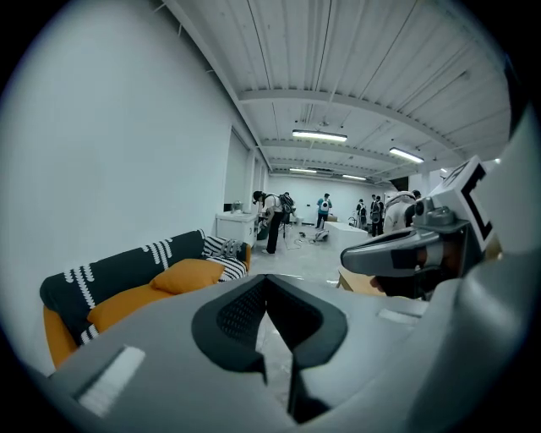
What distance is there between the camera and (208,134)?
1465 millimetres

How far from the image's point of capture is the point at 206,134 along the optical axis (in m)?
1.424

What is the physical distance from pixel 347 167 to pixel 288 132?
9.570 feet

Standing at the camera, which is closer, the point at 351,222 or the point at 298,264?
the point at 298,264

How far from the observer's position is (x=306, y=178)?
4714 millimetres

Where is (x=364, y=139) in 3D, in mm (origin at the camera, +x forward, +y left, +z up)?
(2689, -2579, 2108)

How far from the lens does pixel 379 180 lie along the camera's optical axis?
4.366m

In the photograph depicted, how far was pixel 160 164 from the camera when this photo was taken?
2.802 ft

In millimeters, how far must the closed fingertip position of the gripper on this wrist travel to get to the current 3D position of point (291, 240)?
3651

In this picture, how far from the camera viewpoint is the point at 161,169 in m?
0.879

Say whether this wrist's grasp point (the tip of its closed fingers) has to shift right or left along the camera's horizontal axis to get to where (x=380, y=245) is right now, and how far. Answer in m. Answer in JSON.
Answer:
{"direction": "right", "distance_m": 0.085}

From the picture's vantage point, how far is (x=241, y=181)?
328.7cm

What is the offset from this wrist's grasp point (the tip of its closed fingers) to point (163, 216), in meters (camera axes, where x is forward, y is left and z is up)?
(0.837, 0.959, 0.063)

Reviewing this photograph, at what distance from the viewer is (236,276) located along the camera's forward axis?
1.122m

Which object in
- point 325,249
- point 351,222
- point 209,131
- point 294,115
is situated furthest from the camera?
point 351,222

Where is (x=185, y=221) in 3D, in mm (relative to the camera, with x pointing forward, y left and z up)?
(1235, 914, -43)

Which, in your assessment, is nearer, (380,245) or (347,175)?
(380,245)

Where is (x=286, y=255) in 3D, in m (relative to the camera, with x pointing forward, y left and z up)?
(2.668, -0.365, -0.836)

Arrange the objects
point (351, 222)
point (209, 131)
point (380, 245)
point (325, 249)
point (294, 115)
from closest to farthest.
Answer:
point (380, 245)
point (209, 131)
point (294, 115)
point (325, 249)
point (351, 222)

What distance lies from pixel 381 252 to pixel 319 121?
3.343 meters

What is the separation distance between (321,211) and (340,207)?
865 millimetres

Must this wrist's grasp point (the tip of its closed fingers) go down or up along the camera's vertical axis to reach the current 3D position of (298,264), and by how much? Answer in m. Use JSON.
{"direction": "down", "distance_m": 0.856}

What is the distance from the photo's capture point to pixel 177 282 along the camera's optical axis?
23.96 inches

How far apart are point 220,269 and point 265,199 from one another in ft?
5.849

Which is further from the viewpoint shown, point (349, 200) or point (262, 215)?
point (349, 200)

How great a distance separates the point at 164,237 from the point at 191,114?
135.0 cm

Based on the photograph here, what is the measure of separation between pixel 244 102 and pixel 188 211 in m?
2.074
